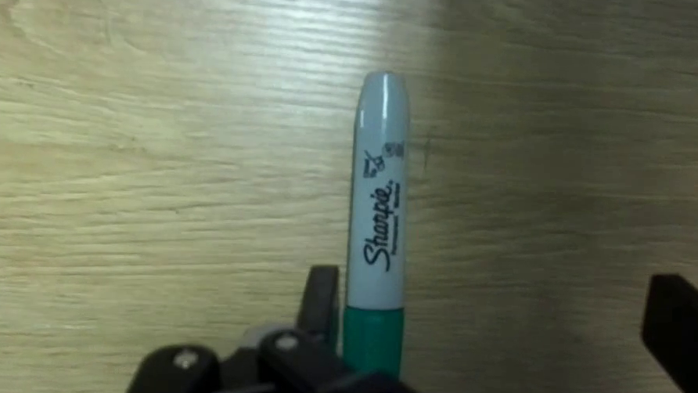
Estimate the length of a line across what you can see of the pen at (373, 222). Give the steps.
Real span: about 2.1 cm
Edges: (349, 221), (404, 225)
Span in the image = sqrt((404 - 349)^2 + (225 - 221)^2) = 55 px
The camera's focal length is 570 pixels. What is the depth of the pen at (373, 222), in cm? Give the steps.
Distance = focal length * real span / span in the image = 570 * 2.1 / 55 = 21.8 cm
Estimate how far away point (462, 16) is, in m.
0.23
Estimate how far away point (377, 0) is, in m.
0.22
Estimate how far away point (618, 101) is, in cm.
23.6
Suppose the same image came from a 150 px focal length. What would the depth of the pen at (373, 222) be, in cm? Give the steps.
Distance = focal length * real span / span in the image = 150 * 2.1 / 55 = 5.7 cm
